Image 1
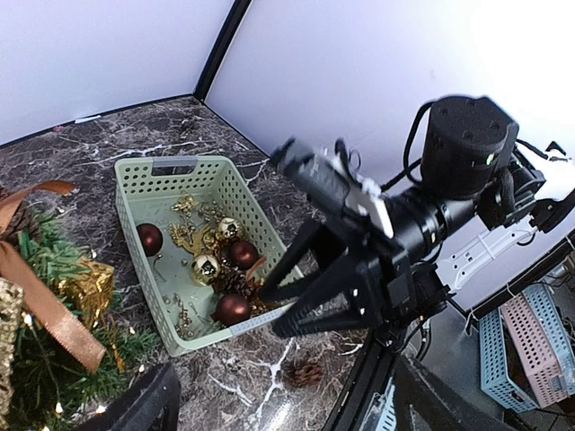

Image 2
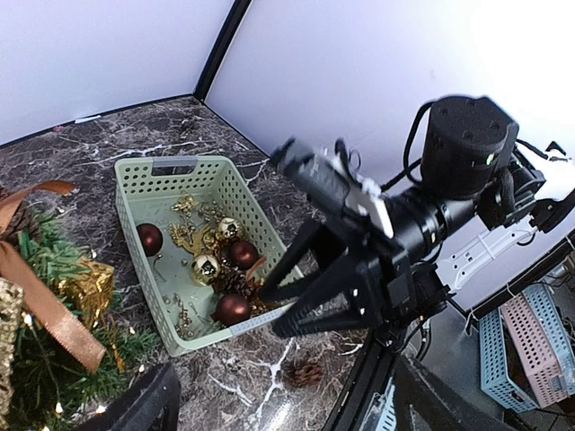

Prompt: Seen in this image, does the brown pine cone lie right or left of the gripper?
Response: Left.

